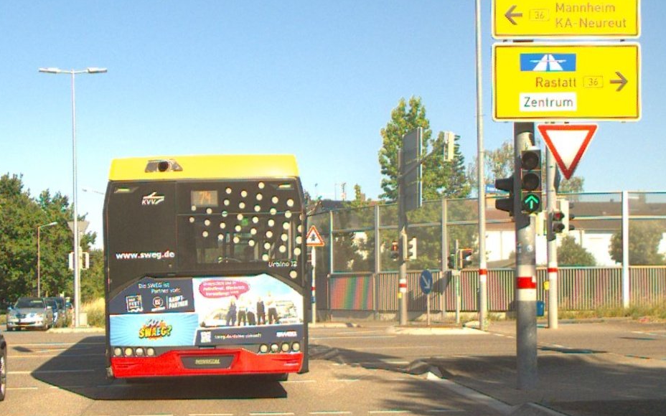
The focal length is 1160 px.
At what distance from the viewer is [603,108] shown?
1604 cm

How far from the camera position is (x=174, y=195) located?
45.5 feet

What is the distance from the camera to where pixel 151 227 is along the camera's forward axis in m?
13.9

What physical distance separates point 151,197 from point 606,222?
4002cm

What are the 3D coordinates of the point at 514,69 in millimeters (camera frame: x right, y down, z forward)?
(2421, -1770, 15974)

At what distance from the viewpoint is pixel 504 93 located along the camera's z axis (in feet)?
52.3

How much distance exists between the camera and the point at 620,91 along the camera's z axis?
52.8 feet

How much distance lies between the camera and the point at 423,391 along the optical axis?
1580cm

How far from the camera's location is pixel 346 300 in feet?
191

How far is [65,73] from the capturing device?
40406 mm

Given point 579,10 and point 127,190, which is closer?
point 127,190

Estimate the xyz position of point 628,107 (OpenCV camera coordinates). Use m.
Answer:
(3.96, -1.27, 16.08)

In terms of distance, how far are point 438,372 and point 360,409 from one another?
465 centimetres

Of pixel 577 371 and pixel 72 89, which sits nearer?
pixel 577 371

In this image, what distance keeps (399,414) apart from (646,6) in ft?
21.1

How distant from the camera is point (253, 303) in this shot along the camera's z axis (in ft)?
46.0

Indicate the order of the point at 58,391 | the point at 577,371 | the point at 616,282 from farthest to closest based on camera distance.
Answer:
the point at 616,282 → the point at 577,371 → the point at 58,391

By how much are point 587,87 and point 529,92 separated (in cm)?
78

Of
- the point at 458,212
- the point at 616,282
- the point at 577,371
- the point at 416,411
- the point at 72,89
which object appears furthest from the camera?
the point at 458,212

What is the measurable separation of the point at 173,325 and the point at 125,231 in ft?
4.03

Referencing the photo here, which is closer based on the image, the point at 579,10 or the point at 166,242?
the point at 166,242

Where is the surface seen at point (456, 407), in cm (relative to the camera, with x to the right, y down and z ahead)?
(146, 226, 1379)

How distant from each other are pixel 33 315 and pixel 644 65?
126ft
